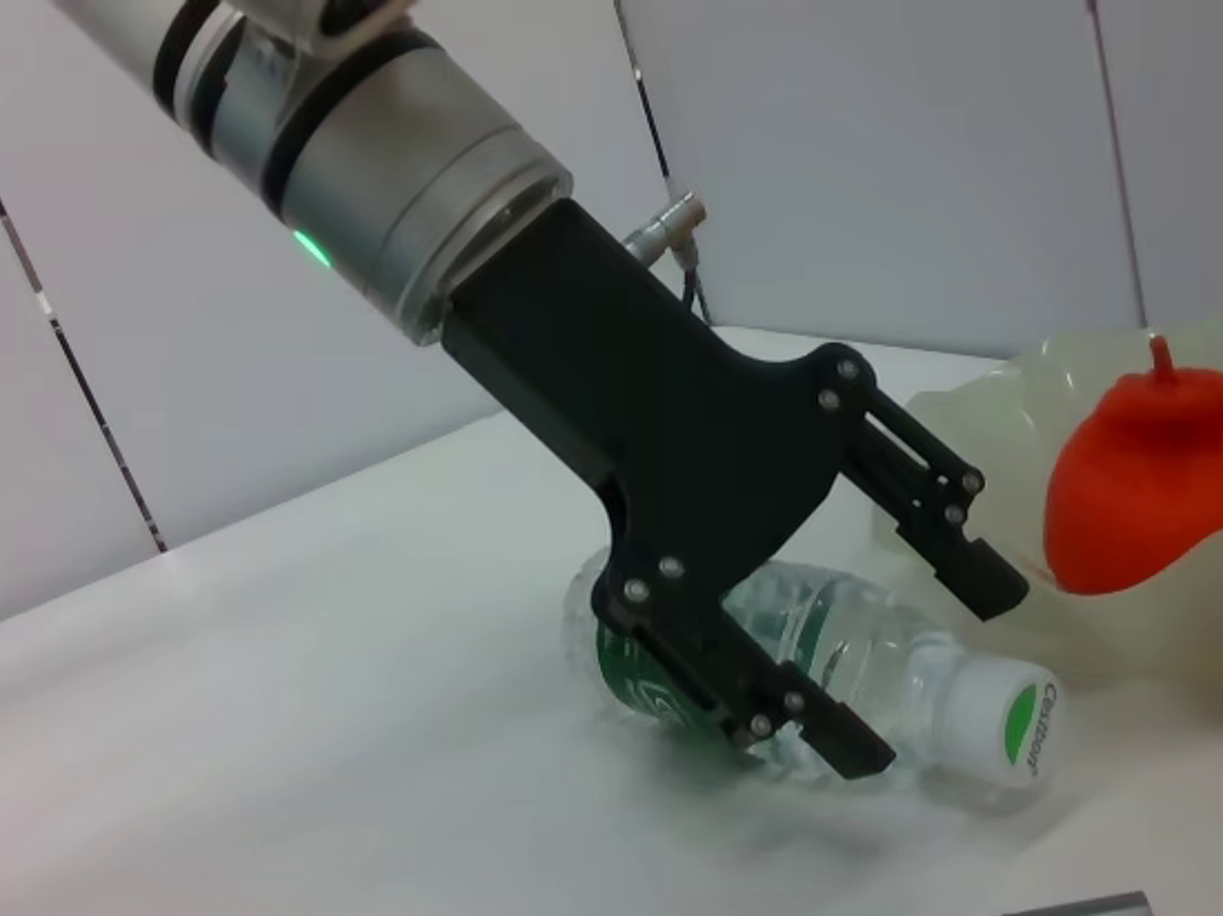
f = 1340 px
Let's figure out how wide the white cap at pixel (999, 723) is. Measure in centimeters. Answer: 3.0 cm, roughly.
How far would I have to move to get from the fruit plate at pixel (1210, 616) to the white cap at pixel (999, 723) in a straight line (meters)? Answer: That's roughly 0.072 m.
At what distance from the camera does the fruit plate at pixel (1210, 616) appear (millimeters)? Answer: About 365 mm.
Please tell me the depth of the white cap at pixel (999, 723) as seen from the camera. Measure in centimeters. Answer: 33.9 cm, roughly.
